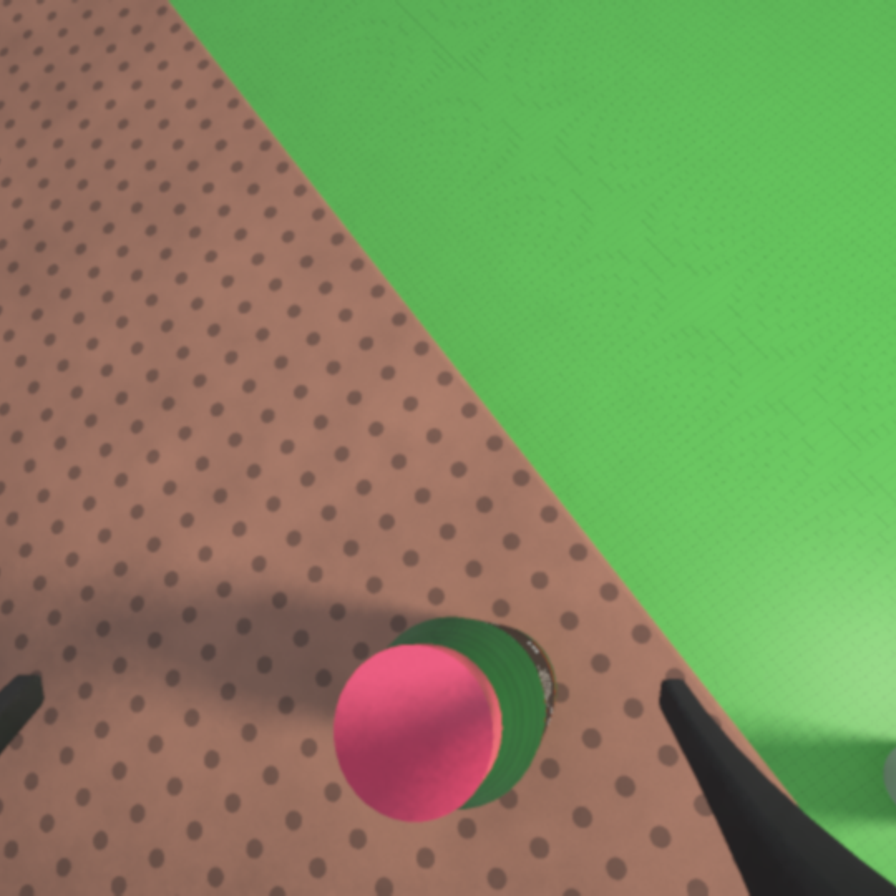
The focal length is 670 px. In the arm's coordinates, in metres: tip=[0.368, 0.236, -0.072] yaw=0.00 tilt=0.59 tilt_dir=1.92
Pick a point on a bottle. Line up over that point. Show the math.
Bottle: pixel (443, 717)
Spot straight below the gripper: (396, 680)
Error right in the image ≈ 0.009 m
Error up in the image ≈ -0.006 m
Image right, in the arm's axes = (cos(yaw), sin(yaw)) = (cos(0.00), sin(0.00)) = (1.000, 0.000)
Image up, in the arm's axes = (-sin(yaw), cos(yaw)) = (0.000, 1.000)
Move = error right × image right + error up × image up = 0.009 × (1.000, 0.000) + (-0.006) × (0.000, 1.000) = (0.009, -0.006) m
Goal = tip + move = (0.368, 0.236) + (0.009, -0.006) = (0.377, 0.230) m
Distance to move = √(0.009² + (-0.006)²) = 0.011 m
Lined up before moving (within 0.02 m)? 0.011 < 0.02, so yes
